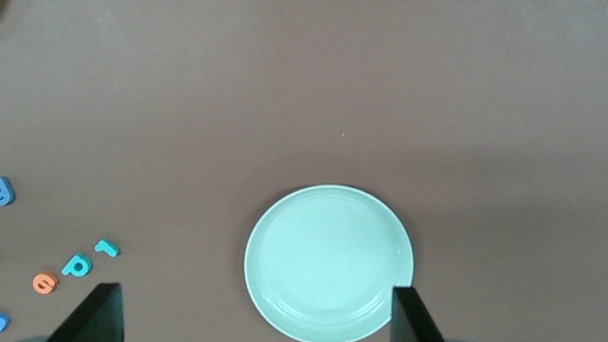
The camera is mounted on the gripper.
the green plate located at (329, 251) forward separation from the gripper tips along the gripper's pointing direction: 37.8 centimetres
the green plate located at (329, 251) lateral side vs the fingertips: Right
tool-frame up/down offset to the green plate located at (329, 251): 13.3 centimetres down
